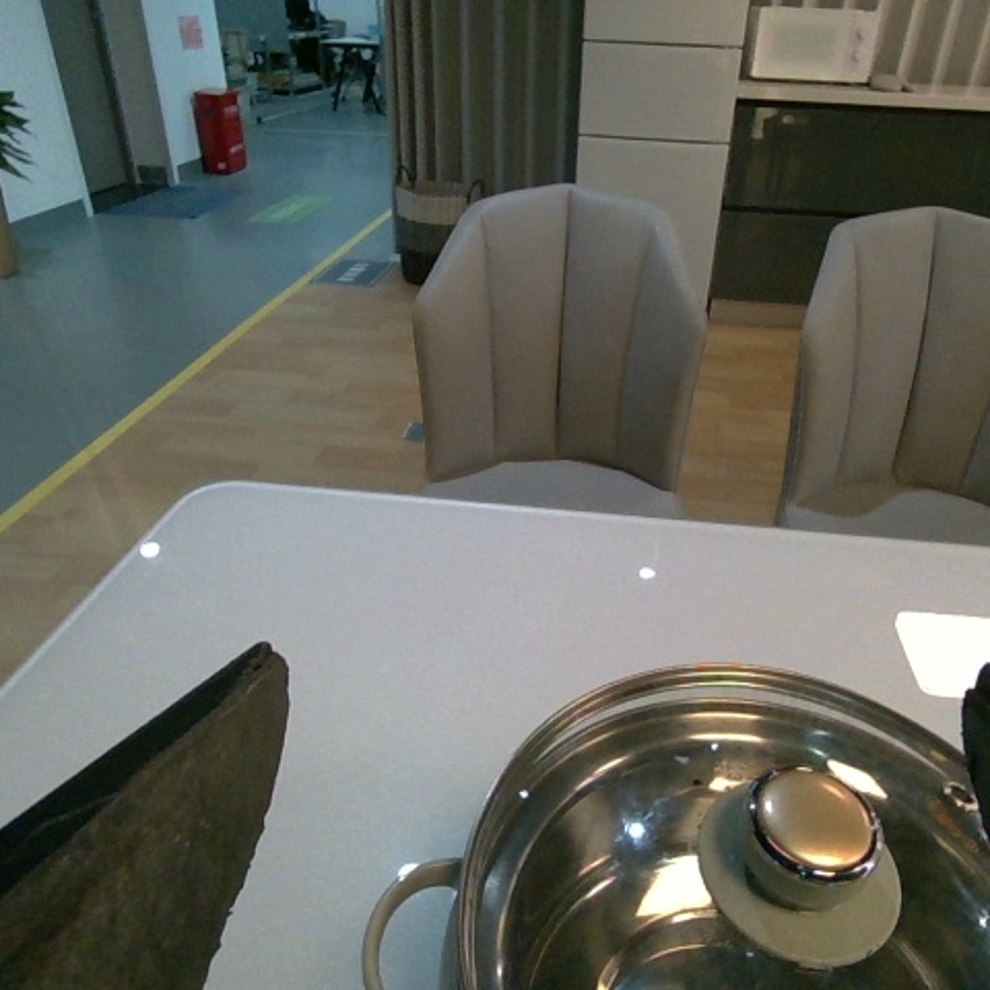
Prompt: how far is the lid knob located at column 815, row 832 in front of gripper along the direction its pointing
Use cm. Spell it out.
Response: Ten centimetres.

Prompt: In the left-right direction, how far is the lid knob located at column 815, row 832 from the fingers in cm? Spell it out.
Response: Right: eight centimetres.

Prompt: In the wrist-mounted camera's picture, how far above or below the tool's aim does the lid knob located at column 815, row 832 appear in cm? Spell it out.
Response: Down: sixteen centimetres.

